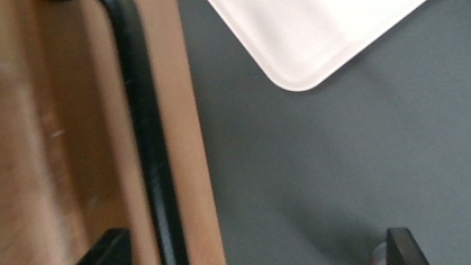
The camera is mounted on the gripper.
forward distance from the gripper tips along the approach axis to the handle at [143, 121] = 7 millimeters
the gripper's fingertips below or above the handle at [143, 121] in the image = below
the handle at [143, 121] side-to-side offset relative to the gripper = left 40 millimeters
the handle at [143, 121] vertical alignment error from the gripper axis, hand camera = up 40 millimeters
